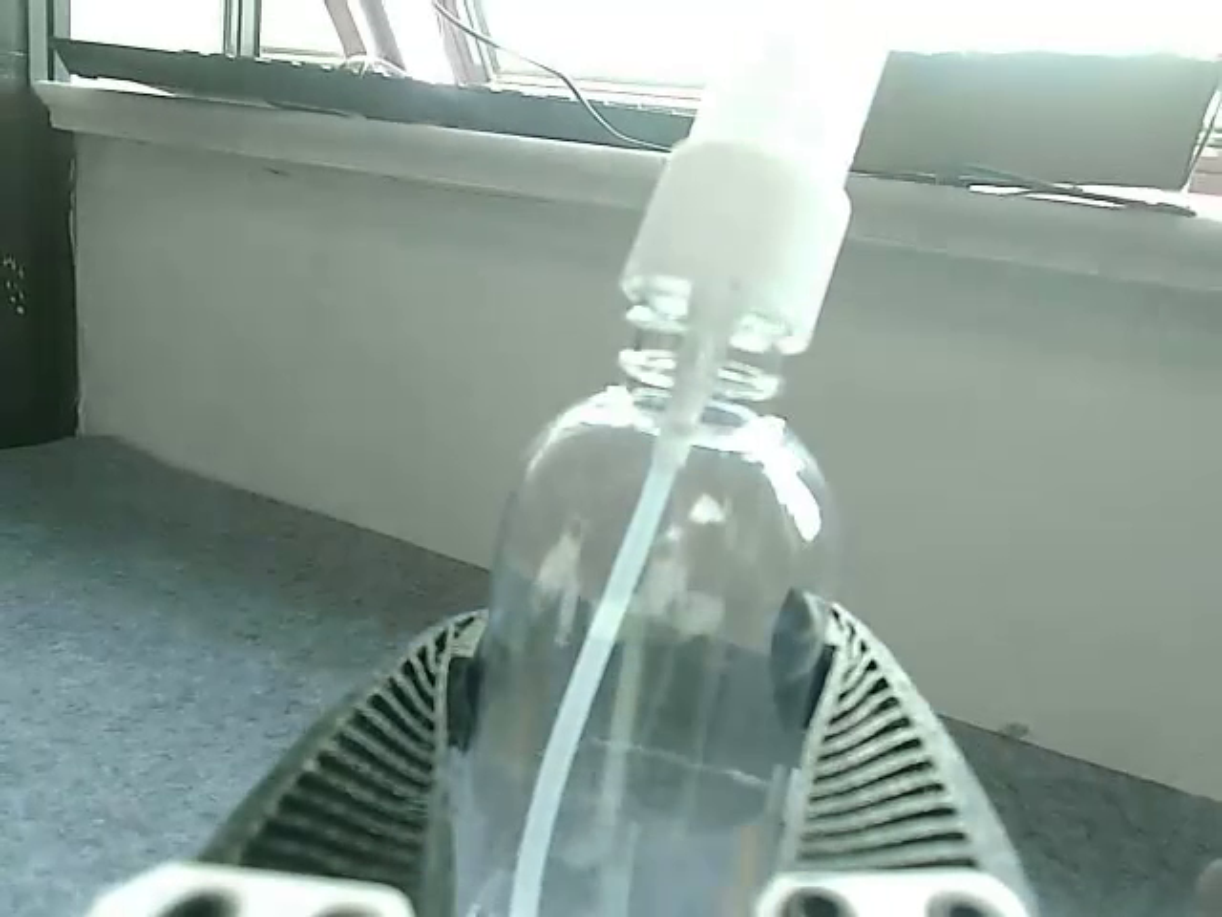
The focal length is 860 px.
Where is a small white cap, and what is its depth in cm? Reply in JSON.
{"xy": [745, 224], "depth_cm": 9.5}
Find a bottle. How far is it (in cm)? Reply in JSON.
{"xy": [673, 788], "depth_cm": 10.8}
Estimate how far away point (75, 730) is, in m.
0.358
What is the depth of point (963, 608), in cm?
45.6
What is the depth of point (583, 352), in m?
0.518
